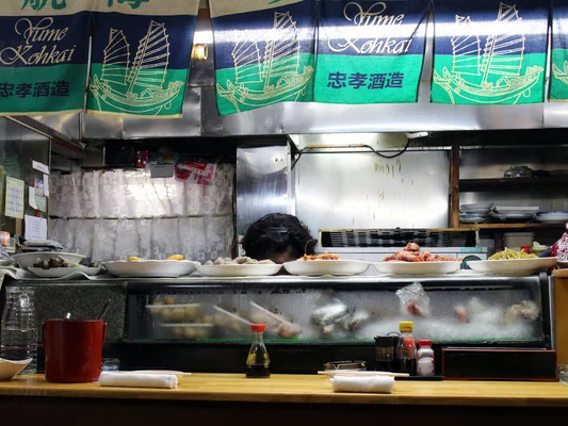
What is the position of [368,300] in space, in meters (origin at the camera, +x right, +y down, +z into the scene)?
(0.43, 0.45, 3.53)

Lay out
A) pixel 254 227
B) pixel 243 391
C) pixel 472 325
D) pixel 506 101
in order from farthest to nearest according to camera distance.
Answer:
1. pixel 254 227
2. pixel 506 101
3. pixel 472 325
4. pixel 243 391

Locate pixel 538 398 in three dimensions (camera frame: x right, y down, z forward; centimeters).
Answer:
(98, 72, 264)

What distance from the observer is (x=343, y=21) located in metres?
4.27

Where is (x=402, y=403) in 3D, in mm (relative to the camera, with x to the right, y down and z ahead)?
(460, 740, 2658)

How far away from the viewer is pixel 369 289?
3.50m

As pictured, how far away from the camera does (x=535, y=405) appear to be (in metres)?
2.64

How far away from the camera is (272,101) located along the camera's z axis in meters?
4.18

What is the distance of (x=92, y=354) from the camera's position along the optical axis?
3186 mm

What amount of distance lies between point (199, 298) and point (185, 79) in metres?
1.44

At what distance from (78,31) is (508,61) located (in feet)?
8.89

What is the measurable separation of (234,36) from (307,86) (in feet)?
1.87

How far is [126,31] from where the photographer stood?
4359mm

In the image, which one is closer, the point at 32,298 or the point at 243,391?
the point at 243,391

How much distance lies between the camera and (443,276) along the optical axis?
137 inches

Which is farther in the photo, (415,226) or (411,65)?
(415,226)

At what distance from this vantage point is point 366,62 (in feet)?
13.8

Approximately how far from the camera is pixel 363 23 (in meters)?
4.24

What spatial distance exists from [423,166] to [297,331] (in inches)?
172

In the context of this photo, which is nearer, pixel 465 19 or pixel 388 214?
pixel 465 19

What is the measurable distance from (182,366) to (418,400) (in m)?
1.41

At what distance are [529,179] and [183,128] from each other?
3663 mm

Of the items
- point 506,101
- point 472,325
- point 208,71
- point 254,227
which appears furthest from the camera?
point 208,71
